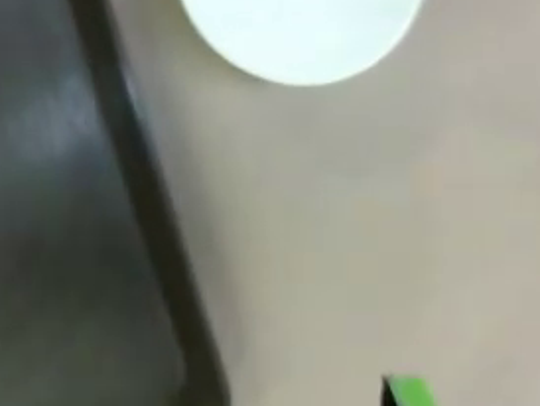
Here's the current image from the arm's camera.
Prompt: Depth reading at the spot at column 172, row 30? Use centimetres. No need to be exact.
Response: 33 centimeters

Prompt: How far from the camera would you say the spot at column 42, row 123 is? Use centimetres. No need to be exact.
Response: 33 centimeters

Prompt: What's the length of the vector from the spot at column 408, row 270 to the spot at column 89, row 253? Use centimetres. No need to be exact.
Response: 17 centimeters

Prompt: How far off is the spot at column 42, row 123 from the spot at column 172, row 30? Use centimetres. No need to be exact.
Response: 8 centimeters

Prompt: How much distance separates the camera from the spot at column 270, row 93? Use centimetres. No need to be exact.
Response: 35 centimeters

